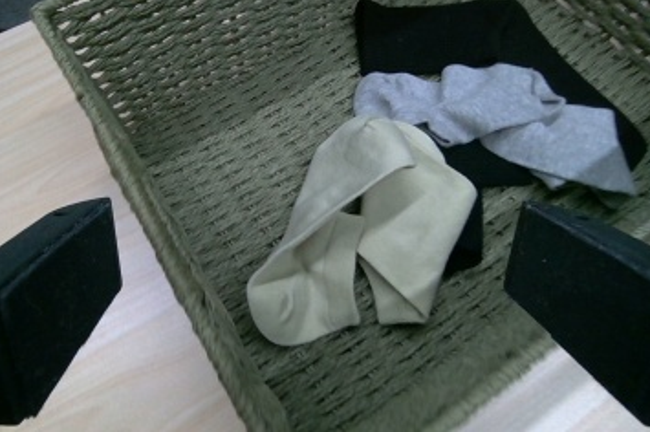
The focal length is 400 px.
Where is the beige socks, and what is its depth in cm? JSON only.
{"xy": [374, 231], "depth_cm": 24.5}
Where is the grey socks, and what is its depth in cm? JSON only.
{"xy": [502, 118], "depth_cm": 26.5}
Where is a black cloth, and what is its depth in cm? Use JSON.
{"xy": [447, 35], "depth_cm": 32.5}
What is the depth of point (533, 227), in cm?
8.4
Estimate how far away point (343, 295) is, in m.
0.24
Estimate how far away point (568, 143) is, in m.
0.26
